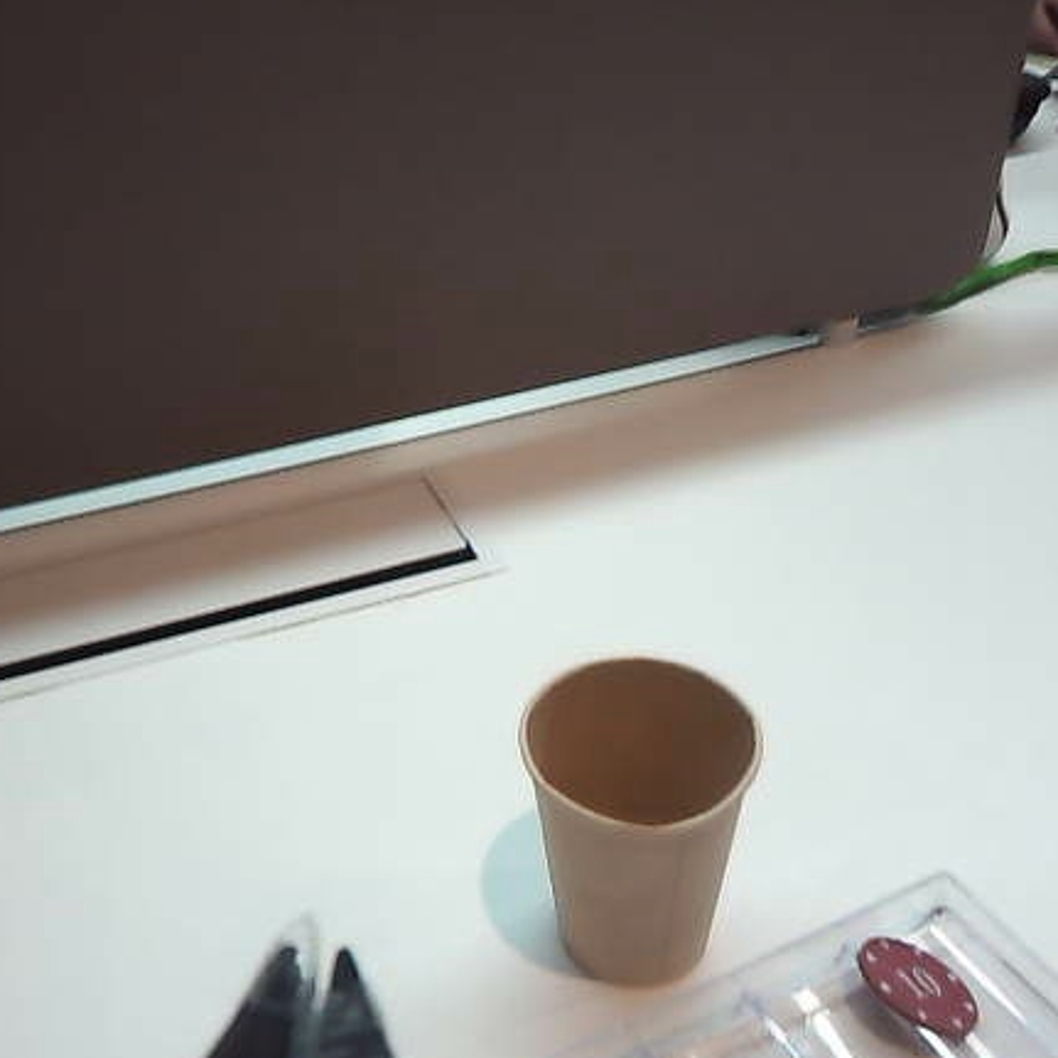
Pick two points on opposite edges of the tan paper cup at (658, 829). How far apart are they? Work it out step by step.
True size ≈ 10.3 cm
Endpoints: (622, 659), (689, 969)
Size in the image = sqrt((689 - 622)^2 + (969 - 659)^2) = 317 px
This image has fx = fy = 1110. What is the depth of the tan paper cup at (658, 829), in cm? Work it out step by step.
Distance = focal length * true size / size in the image = 1110 * 10.3 / 317 = 36.1 cm
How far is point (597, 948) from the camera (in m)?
0.364
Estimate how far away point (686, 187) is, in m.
0.649
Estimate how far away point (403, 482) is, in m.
0.660
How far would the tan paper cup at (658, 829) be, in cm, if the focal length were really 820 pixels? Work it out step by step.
Distance = focal length * true size / size in the image = 820 * 10.3 / 317 = 26.6 cm
